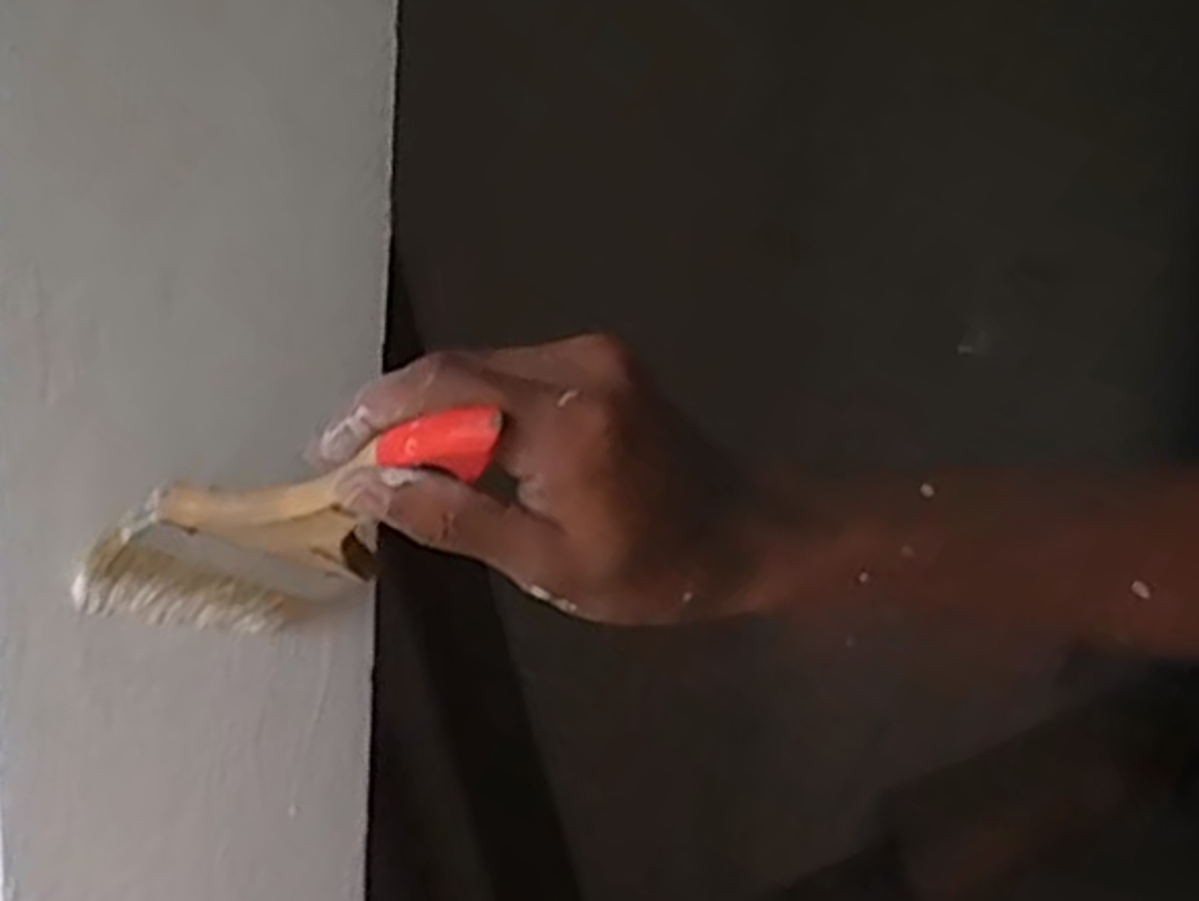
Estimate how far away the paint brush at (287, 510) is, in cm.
36.6
